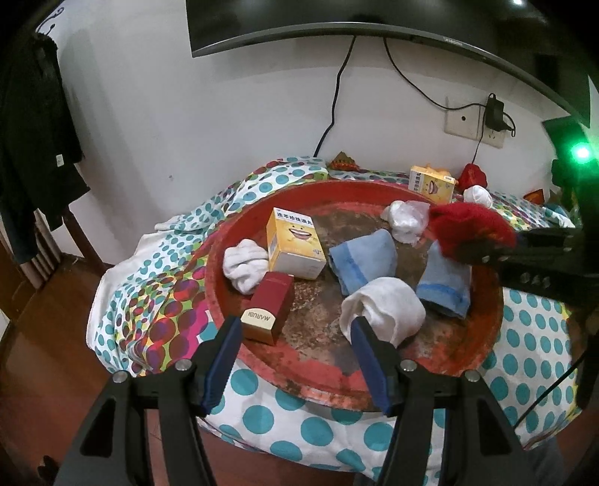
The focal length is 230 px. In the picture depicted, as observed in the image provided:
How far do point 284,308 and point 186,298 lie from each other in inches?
4.77

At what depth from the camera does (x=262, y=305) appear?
7.42 inches

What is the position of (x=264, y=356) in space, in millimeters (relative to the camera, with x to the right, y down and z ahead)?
(-27, 84, 181)

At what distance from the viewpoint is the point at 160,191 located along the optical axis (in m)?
0.647

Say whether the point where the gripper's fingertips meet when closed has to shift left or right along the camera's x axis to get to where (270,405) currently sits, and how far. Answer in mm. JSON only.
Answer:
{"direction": "left", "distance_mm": 19}

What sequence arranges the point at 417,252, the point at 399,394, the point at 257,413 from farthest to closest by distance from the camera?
the point at 417,252 → the point at 257,413 → the point at 399,394

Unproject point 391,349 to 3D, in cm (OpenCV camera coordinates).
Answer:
(4.0, 3.8, 8.5)

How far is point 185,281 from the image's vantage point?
0.257 metres

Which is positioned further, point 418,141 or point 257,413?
point 418,141

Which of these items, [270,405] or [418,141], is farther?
[418,141]

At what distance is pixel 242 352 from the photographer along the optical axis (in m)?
0.148

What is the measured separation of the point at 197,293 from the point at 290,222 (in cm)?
13.2

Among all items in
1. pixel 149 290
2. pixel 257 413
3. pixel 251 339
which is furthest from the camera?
pixel 149 290

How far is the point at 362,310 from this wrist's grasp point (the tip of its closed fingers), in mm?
60

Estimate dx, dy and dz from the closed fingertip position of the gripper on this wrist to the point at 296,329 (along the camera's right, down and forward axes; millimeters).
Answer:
(1, 30, 71)

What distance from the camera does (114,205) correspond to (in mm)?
740

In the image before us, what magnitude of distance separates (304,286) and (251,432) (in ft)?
0.498

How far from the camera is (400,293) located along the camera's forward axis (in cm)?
16.4

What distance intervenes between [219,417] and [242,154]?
1.766 feet

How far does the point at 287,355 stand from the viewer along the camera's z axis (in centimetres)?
18.2

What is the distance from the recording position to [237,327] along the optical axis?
0.109 m

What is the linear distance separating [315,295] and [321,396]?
11.8cm

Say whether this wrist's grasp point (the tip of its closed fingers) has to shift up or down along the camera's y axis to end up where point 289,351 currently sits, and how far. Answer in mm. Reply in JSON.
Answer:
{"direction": "down", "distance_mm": 45}

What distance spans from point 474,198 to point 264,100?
46.9 centimetres

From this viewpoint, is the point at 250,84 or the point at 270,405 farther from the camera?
the point at 250,84

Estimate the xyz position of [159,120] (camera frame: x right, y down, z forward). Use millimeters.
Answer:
(-382, -384, 475)

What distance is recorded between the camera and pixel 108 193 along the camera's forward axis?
701 mm
